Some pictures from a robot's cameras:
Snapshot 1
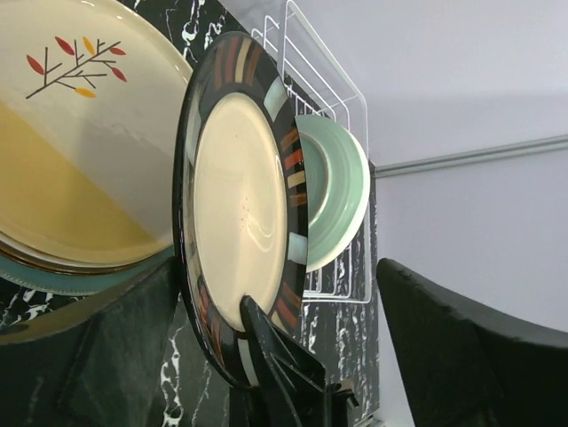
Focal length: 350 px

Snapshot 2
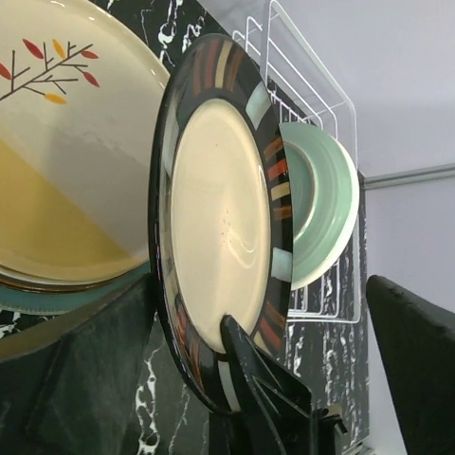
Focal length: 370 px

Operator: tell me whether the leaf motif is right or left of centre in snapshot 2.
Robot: left
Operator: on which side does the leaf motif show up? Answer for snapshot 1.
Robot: left
